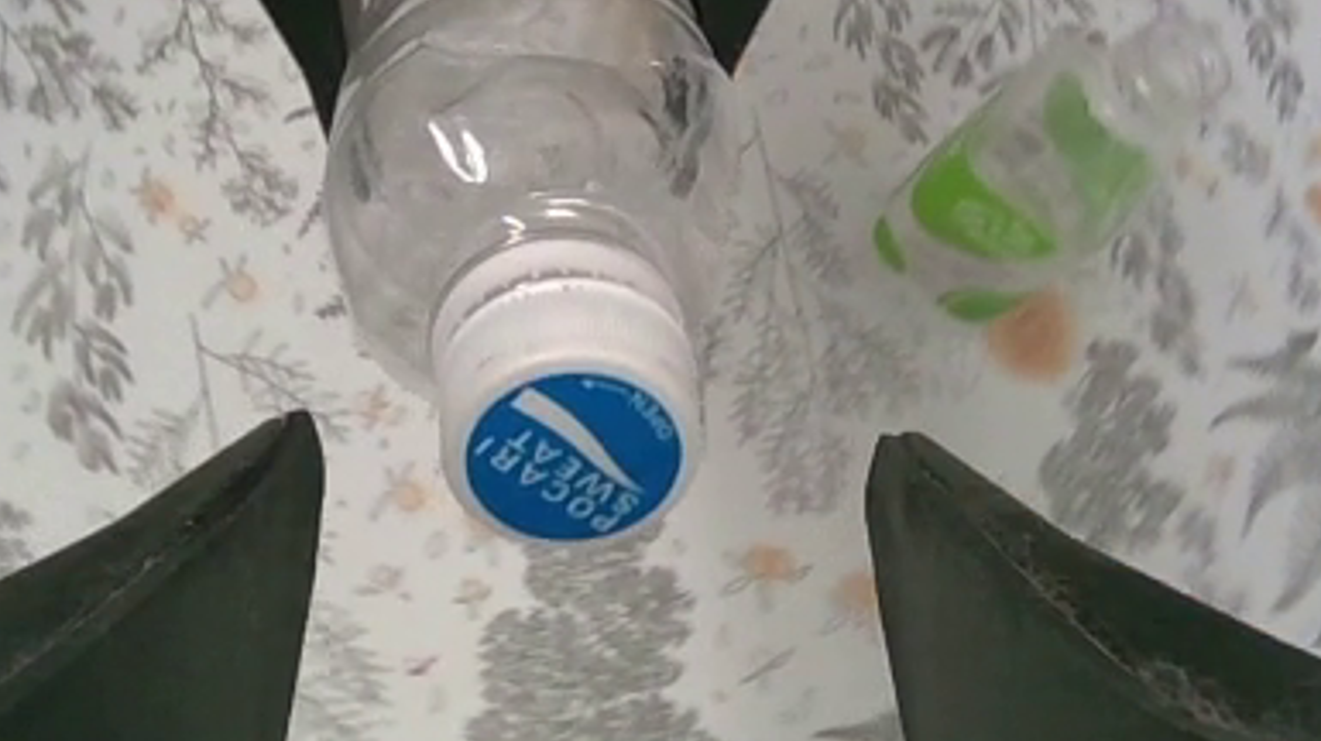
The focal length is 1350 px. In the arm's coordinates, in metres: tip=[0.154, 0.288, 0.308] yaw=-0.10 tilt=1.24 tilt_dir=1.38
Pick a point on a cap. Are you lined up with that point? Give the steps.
Cap: pixel (567, 440)
Spot straight below the gripper: (594, 459)
Error right in the image ≈ -0.003 m
Error up in the image ≈ 0.002 m
Image right, in the arm's axes = (cos(yaw), sin(yaw)) = (cos(-0.10), sin(-0.10)) = (0.995, -0.100)
Image up, in the arm's axes = (-sin(yaw), cos(yaw)) = (0.100, 0.995)
Move = error right * image right + error up * image up = -0.003 * (0.995, -0.100) + 0.002 * (0.100, 0.995) = (-0.003, 0.002) m
Target = tip + move = (0.154, 0.288) + (-0.003, 0.002) = (0.151, 0.290) m
Distance to move = sqrt((-0.003)^2 + 0.002^2) = 0.004 m
Lined up (within 0.02 m)? 0.004 < 0.02, so yes
